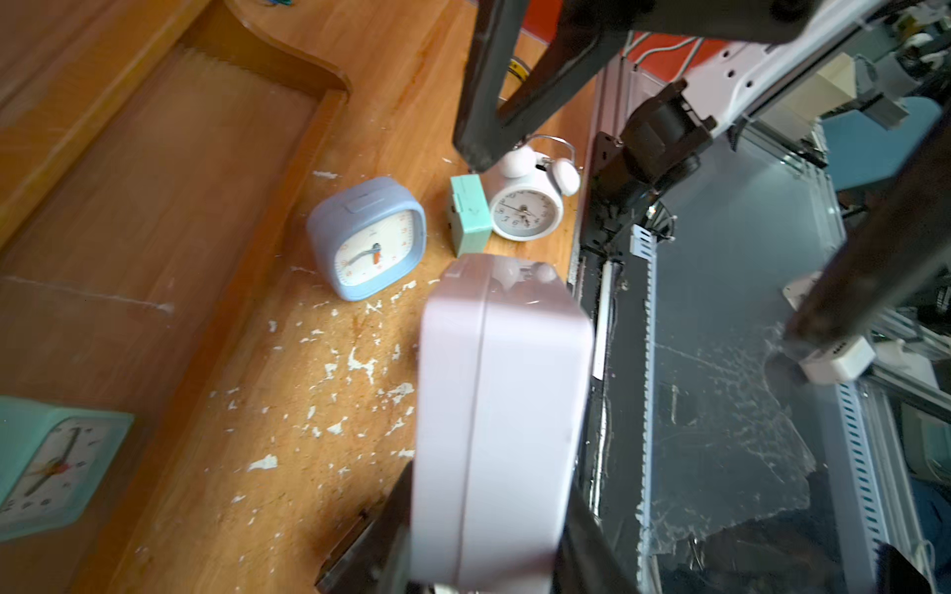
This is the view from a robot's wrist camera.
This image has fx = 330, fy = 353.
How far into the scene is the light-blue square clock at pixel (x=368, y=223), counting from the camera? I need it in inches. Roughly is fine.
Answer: about 10 inches
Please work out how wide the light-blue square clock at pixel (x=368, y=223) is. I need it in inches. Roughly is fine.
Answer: about 4 inches
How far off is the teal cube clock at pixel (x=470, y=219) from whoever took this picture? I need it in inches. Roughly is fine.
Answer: about 12 inches
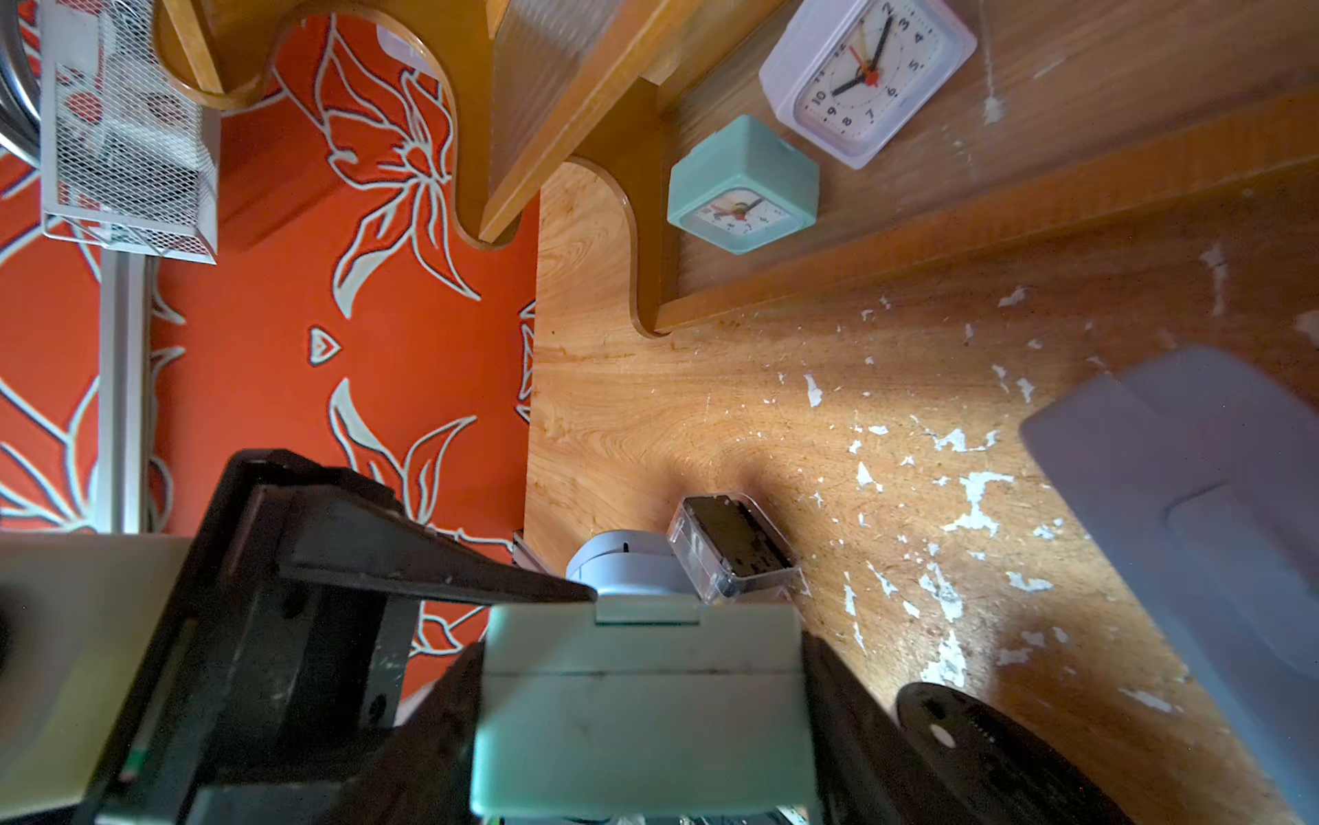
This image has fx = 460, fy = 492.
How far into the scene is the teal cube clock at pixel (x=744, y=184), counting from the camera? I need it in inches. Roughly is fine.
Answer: about 9 inches
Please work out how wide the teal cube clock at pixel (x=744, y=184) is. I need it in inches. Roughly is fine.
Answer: about 3 inches
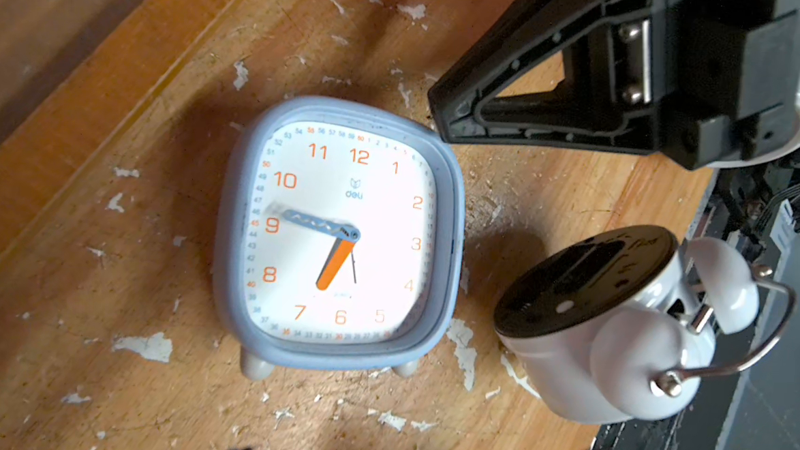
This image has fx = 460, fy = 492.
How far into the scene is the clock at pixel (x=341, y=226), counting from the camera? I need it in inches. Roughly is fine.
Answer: about 6 inches
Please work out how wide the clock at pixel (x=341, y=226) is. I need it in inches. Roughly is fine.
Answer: about 4 inches
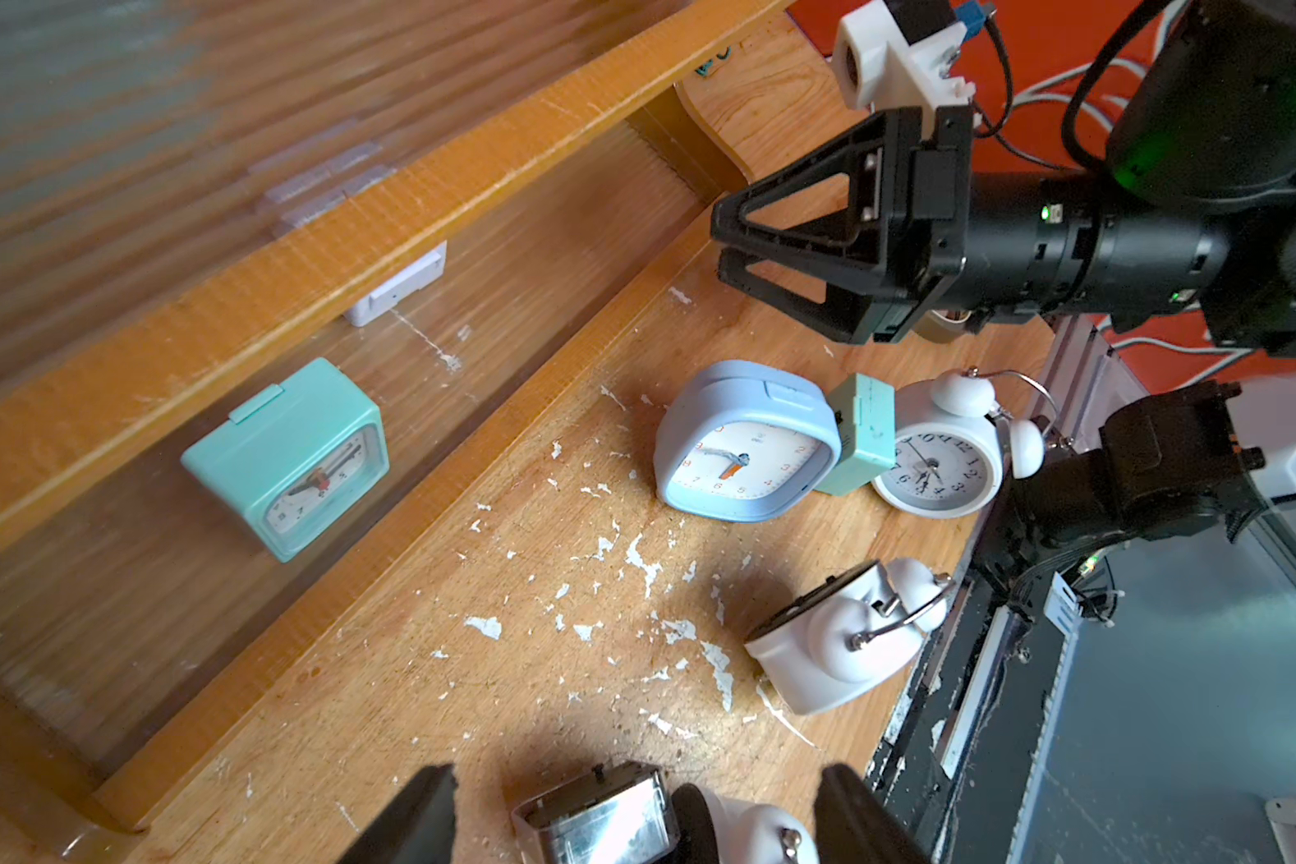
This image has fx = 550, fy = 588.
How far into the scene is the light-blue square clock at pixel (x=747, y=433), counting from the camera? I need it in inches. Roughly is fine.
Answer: about 12 inches
